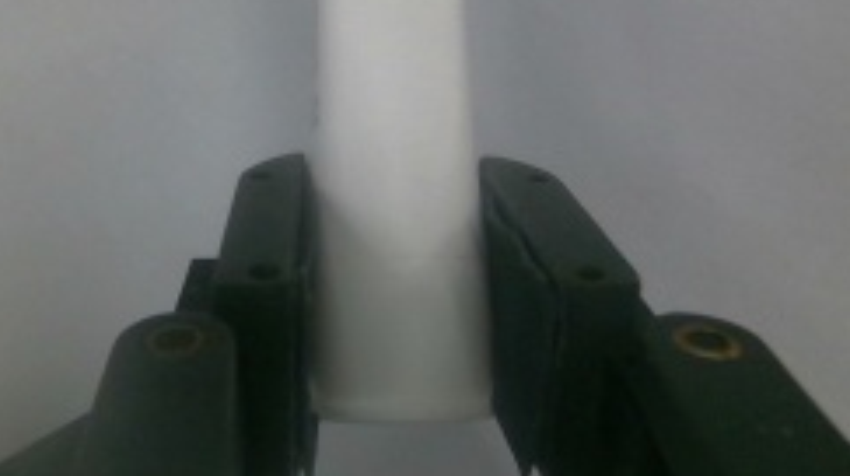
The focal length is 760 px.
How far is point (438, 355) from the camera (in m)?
0.079
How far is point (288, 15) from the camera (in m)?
0.164
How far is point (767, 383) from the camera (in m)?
0.062
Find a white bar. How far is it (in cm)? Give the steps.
Position in the image: (400, 337)
Opposite edges: (320, 89), (466, 89)
Apparent size = 466 − 320 = 146 px
Actual size ≈ 1.6 cm
Depth = focal length × actual size / apparent size = 760 × 1.6 / 146 = 8.3 cm
